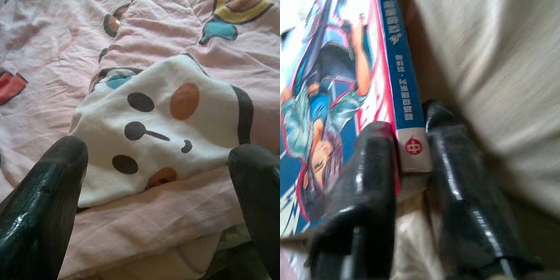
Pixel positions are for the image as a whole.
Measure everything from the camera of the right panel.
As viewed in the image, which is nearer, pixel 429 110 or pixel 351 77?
pixel 429 110

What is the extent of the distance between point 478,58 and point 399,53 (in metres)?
0.040

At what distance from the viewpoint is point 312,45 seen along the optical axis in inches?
8.24

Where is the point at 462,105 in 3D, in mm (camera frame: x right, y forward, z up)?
(16, 91, 13)

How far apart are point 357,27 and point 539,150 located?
0.137 meters

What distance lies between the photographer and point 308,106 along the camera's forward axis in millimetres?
189

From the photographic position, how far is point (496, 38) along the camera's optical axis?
8.4 cm

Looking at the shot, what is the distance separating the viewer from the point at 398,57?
0.360 ft

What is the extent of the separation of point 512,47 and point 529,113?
23 mm

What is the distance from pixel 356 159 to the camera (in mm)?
72

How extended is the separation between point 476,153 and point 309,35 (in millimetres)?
213

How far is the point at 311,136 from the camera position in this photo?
0.174m

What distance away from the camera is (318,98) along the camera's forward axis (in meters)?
0.180

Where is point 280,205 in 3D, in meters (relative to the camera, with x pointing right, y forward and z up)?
(-0.110, 0.179, -0.052)

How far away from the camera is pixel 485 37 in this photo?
0.289ft

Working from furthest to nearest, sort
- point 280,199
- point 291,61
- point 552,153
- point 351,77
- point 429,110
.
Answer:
1. point 291,61
2. point 280,199
3. point 351,77
4. point 429,110
5. point 552,153

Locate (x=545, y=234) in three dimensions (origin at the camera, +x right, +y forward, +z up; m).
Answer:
(0.039, 0.075, -0.029)

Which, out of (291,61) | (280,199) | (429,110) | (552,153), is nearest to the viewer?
(552,153)

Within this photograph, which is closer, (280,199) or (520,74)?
(520,74)

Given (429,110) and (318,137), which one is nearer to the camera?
(429,110)

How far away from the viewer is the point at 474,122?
87mm

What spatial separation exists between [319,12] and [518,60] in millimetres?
199

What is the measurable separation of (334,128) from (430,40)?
0.284 ft
